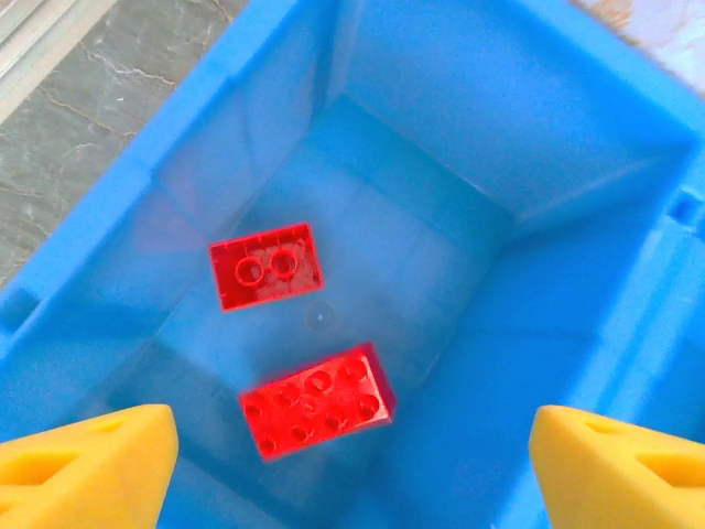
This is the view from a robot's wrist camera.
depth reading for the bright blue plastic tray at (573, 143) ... 6.7 in
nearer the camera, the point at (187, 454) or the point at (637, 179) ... The point at (637, 179)
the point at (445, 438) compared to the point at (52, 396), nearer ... The point at (52, 396)
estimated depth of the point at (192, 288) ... 8.4 in
